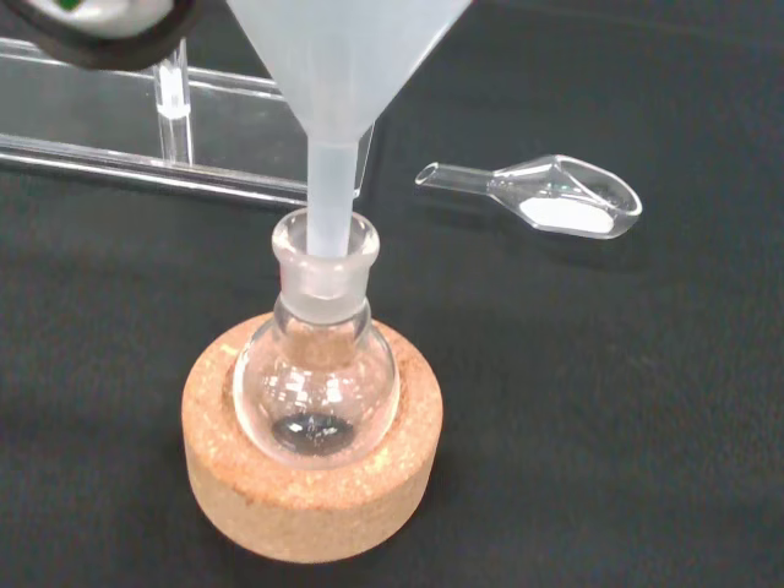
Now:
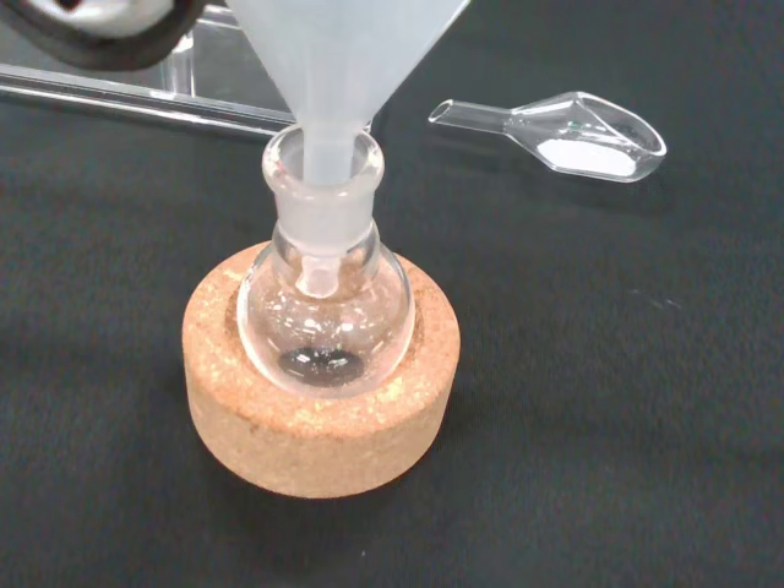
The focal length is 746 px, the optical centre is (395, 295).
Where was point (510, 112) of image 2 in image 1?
[492, 174]
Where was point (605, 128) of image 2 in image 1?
[582, 190]
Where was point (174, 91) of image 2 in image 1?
[172, 159]
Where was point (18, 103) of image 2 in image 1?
[24, 172]
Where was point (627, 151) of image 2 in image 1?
[605, 209]
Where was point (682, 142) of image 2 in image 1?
[659, 197]
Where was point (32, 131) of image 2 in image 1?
[37, 201]
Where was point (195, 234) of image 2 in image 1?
[193, 301]
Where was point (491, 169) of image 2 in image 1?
[476, 228]
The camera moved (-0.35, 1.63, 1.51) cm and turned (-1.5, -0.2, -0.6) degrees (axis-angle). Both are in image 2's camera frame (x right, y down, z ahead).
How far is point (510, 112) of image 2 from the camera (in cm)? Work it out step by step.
Same point in image 1: (492, 174)
Lens distortion: small
Without the rotation = (492, 174) rotated by (1.5, 0.2, 0.6) degrees = (496, 155)
Shift in y = 155 - 112 = 43 px
Pixels from centre = 155 - 295 = -140 px
Depth = (focal length · move down - pixels from centre · move ahead) / shift = (746 · 1.63 - (-140) · 1.51) / 43 = (1215.98 - (-211.4)) / 43 = 1427.38 / 43 = 33.2 cm
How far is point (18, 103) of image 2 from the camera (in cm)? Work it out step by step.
Same point in image 1: (24, 172)
Lens distortion: small
Without the rotation = (24, 172) rotated by (1.5, 0.2, 0.6) degrees = (27, 148)
Shift in y = 148 - 103 = 45 px
Pixels from centre = 148 - 295 = -147 px
Depth = (focal length · move down - pixels from centre · move ahead) / shift = (746 · 1.63 - (-147) · 1.51) / 45 = (1215.98 - (-221.97)) / 45 = 1437.95 / 45 = 32.0 cm
